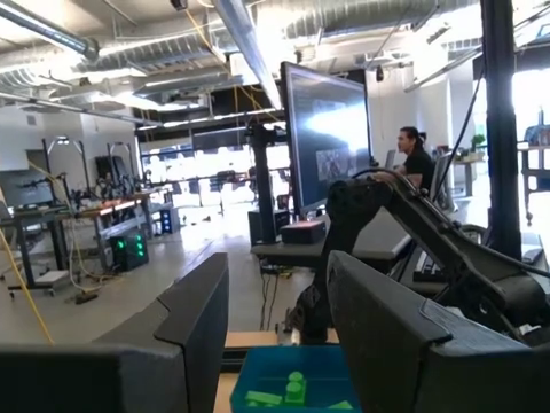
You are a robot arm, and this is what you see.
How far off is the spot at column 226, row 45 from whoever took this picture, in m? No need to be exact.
4.42 meters
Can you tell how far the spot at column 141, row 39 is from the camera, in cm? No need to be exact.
411 centimeters
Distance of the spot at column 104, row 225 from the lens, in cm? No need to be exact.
482 centimeters
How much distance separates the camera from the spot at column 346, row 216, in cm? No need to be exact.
59 centimeters
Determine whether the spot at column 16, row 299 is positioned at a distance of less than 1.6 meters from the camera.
nope
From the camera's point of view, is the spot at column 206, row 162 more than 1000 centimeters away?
nope
